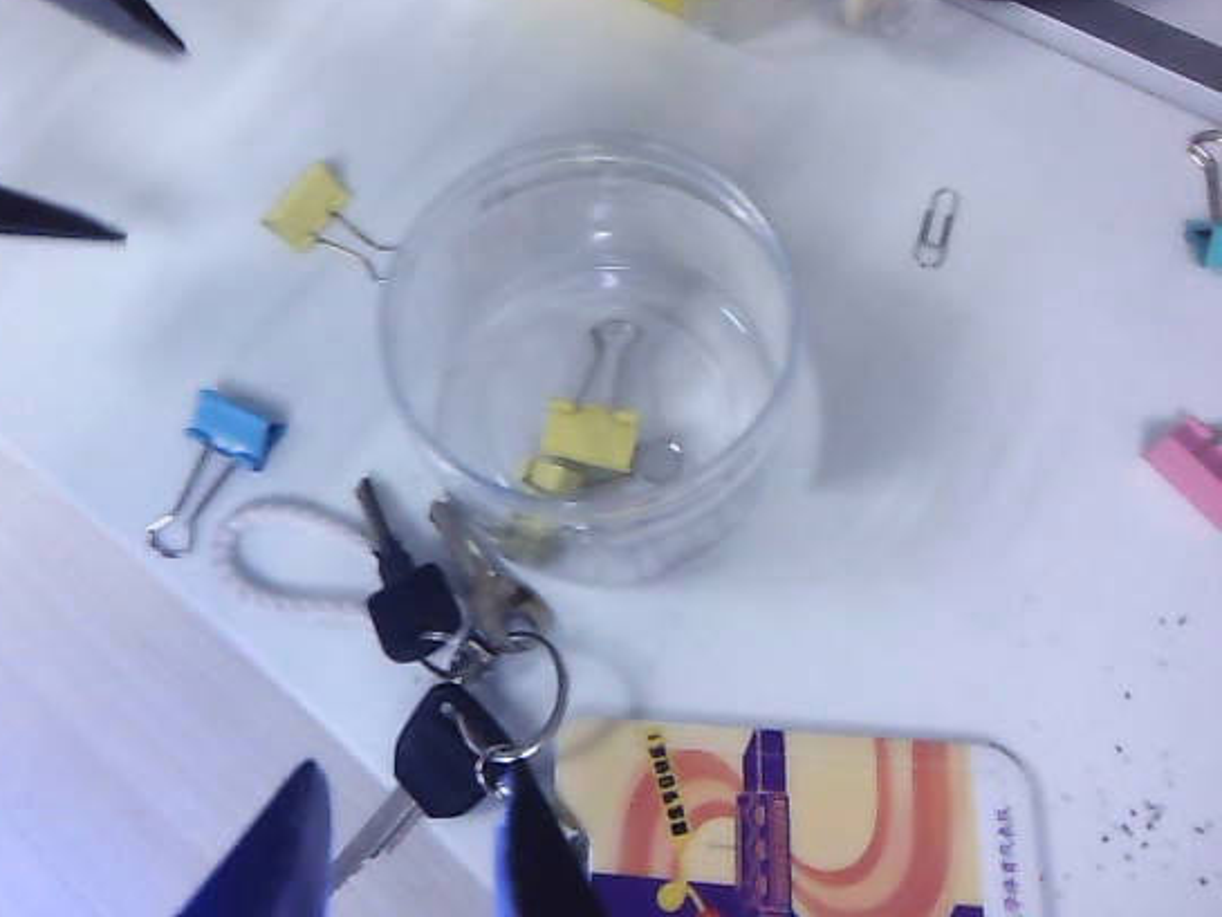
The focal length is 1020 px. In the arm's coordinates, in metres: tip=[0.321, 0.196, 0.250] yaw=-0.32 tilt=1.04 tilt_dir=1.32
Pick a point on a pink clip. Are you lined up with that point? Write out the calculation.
Pink clip: pixel (1185, 456)
Spot straight below the gripper: (563, 865)
Offset right in the image ≈ 0.157 m
Offset up in the image ≈ 0.094 m
Image right, in the arm's axes = (cos(yaw), sin(yaw)) = (cos(-0.32), sin(-0.32)) = (0.949, -0.315)
Image up, in the arm's axes = (-sin(yaw), cos(yaw)) = (0.315, 0.949)
Move = offset right * image right + offset up * image up = 0.157 * (0.949, -0.315) + 0.094 * (0.315, 0.949) = (0.179, 0.040) m
New position = tip + move = (0.321, 0.196) + (0.179, 0.040) = (0.500, 0.236) m
Distance to move = sqrt(0.179^2 + 0.040^2) = 0.183 m
Lined up (within 0.02 m)? 0.183 >= 0.02, so no
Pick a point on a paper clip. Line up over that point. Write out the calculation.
Paper clip: pixel (232, 433)
Spot straight below the gripper: (563, 865)
Offset right in the image ≈ -0.097 m
Offset up in the image ≈ 0.111 m
Image right, in the arm's axes = (cos(yaw), sin(yaw)) = (cos(-0.32), sin(-0.32)) = (0.949, -0.315)
Image up, in the arm's axes = (-sin(yaw), cos(yaw)) = (0.315, 0.949)
Move = offset right * image right + offset up * image up = -0.097 * (0.949, -0.315) + 0.111 * (0.315, 0.949) = (-0.057, 0.136) m
New position = tip + move = (0.321, 0.196) + (-0.057, 0.136) = (0.264, 0.332) m
Distance to move = sqrt((-0.057)^2 + 0.136^2) = 0.147 m
Lined up to begin with (within 0.02 m)? 0.147 >= 0.02, so no
